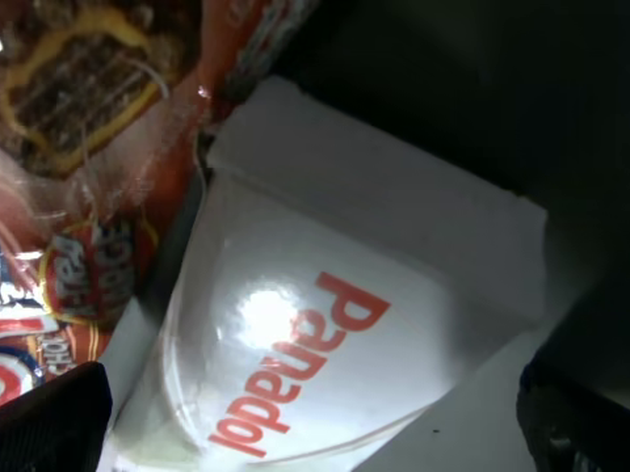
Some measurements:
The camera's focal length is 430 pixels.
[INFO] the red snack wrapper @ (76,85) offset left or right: Left by 0.03 m
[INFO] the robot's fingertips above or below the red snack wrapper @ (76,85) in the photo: Below
